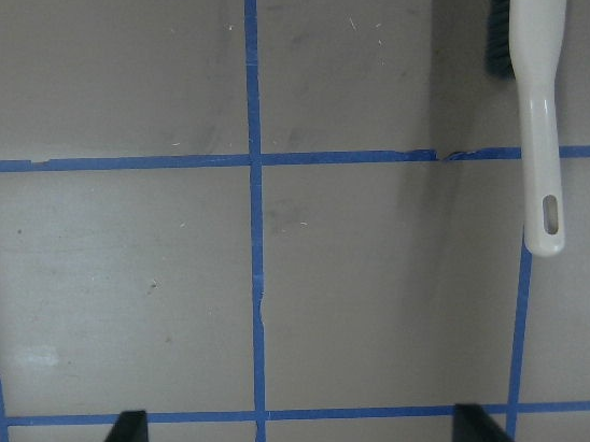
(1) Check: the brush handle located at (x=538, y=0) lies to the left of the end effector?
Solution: no
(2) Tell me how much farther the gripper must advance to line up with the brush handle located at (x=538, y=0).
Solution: 8.4 in
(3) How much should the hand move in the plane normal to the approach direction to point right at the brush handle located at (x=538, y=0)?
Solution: right 7.2 in; up 8.1 in
